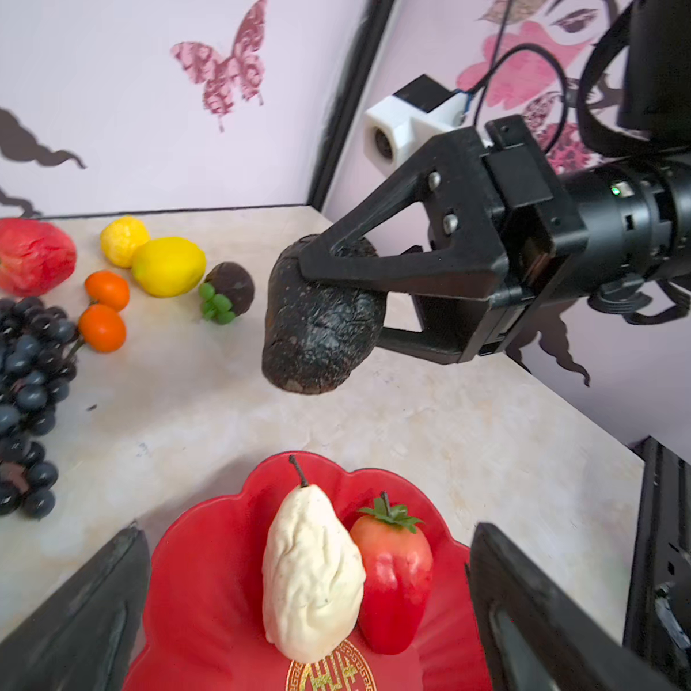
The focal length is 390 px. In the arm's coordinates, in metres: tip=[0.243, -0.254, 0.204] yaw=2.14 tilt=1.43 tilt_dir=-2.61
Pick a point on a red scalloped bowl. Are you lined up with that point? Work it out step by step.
Red scalloped bowl: pixel (208, 651)
Going straight down, the gripper lands: below the image
Error right in the image ≈ 0.001 m
Error up in the image ≈ 0.034 m
Image right, in the arm's axes = (cos(yaw), sin(yaw)) = (cos(2.14), sin(2.14)) = (-0.539, 0.842)
Image up, in the arm's axes = (-sin(yaw), cos(yaw)) = (-0.842, -0.539)
Move = error right * image right + error up * image up = 0.001 * (-0.539, 0.842) + 0.034 * (-0.842, -0.539) = (-0.029, -0.017) m
Goal = tip + move = (0.243, -0.254) + (-0.029, -0.017) = (0.214, -0.271) m
Length of the move = sqrt((-0.029)^2 + (-0.017)^2) = 0.034 m
Lined up (within 0.02 m)? 0.034 >= 0.02, so no
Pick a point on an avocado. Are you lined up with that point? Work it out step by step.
Avocado: pixel (323, 322)
Going straight down, the gripper lands: below the image
Error right in the image ≈ 0.007 m
Error up in the image ≈ 0.087 m
Image right, in the arm's axes = (cos(yaw), sin(yaw)) = (cos(2.14), sin(2.14)) = (-0.539, 0.842)
Image up, in the arm's axes = (-sin(yaw), cos(yaw)) = (-0.842, -0.539)
Move = error right * image right + error up * image up = 0.007 * (-0.539, 0.842) + 0.087 * (-0.842, -0.539) = (-0.077, -0.041) m
Goal = tip + move = (0.243, -0.254) + (-0.077, -0.041) = (0.166, -0.295) m
Length of the move = sqrt((-0.077)^2 + (-0.041)^2) = 0.087 m
Lined up (within 0.02 m)? 0.087 >= 0.02, so no
